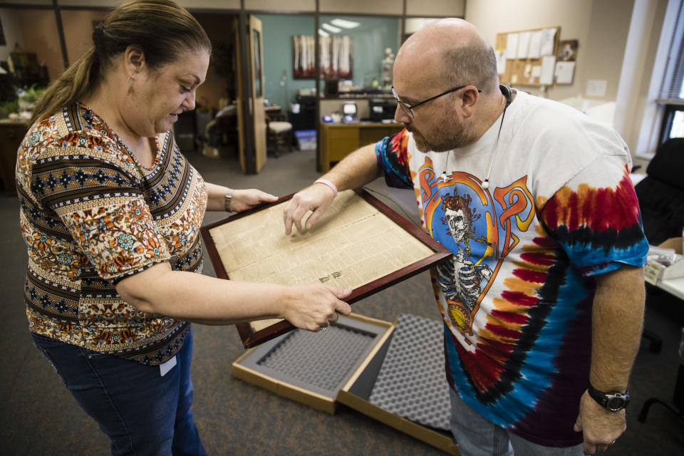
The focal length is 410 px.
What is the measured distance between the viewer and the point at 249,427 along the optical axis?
6.22 ft

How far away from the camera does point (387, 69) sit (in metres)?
7.38

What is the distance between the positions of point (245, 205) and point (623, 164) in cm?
102

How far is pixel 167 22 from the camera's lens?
79 centimetres

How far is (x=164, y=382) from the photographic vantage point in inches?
42.8

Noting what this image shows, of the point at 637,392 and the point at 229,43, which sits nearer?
the point at 637,392

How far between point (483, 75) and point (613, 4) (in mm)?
4053

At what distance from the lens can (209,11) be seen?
571 cm

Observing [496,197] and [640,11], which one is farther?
[640,11]

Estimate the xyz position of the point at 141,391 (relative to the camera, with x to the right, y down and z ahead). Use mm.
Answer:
(-502, 409, 1038)

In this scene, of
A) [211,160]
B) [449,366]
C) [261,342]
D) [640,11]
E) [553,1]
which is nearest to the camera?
[261,342]

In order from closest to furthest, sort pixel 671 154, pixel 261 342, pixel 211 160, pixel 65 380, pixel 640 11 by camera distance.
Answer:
pixel 261 342, pixel 65 380, pixel 671 154, pixel 640 11, pixel 211 160

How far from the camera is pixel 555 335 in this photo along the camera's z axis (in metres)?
0.95

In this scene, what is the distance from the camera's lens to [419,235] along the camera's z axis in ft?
3.26

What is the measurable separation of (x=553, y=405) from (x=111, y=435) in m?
1.12

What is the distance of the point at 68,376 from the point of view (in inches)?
39.4

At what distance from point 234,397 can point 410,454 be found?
35.0 inches

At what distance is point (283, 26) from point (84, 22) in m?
3.77

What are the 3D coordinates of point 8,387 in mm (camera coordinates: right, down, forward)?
(-1703, 814, 2121)

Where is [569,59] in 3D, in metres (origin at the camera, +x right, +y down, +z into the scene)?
(2.38, -1.76, 4.33)

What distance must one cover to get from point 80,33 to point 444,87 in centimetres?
781

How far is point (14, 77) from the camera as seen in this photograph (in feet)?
19.1

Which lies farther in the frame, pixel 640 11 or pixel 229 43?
pixel 229 43
